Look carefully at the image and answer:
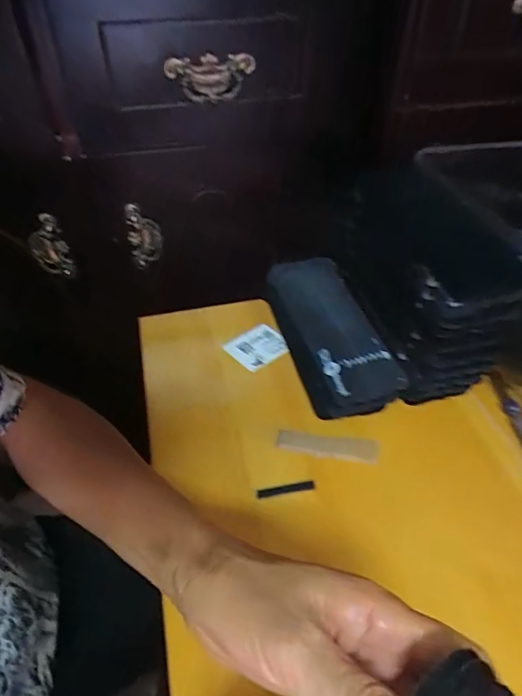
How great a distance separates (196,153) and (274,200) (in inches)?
5.25

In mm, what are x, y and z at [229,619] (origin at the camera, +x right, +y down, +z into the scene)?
(-13, 108, 181)

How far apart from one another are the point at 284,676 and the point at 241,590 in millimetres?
34

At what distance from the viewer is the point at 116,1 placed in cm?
40.0

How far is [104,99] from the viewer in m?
0.479

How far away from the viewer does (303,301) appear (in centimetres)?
48.1

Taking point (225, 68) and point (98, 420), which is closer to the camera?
point (98, 420)

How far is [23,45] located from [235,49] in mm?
202

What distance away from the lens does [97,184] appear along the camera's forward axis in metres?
0.532

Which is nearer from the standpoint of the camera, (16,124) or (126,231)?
(16,124)

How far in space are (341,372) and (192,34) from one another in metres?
0.353

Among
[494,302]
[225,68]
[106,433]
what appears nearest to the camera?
[106,433]

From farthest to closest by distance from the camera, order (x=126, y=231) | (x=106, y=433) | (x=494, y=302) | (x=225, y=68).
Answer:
(x=126, y=231) > (x=225, y=68) > (x=494, y=302) > (x=106, y=433)

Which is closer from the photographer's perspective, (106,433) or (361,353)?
(106,433)

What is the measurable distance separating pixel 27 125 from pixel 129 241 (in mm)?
163

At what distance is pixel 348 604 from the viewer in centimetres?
17.6

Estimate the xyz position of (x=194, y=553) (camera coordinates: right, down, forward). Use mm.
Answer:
(-30, 94, 206)

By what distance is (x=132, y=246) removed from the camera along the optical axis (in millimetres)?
590

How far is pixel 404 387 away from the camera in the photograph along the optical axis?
39.3 centimetres

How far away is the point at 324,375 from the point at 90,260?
1.200ft

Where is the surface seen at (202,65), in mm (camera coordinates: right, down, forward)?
(-60, -287, 460)

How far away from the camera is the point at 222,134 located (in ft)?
1.687

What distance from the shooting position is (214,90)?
47.6cm
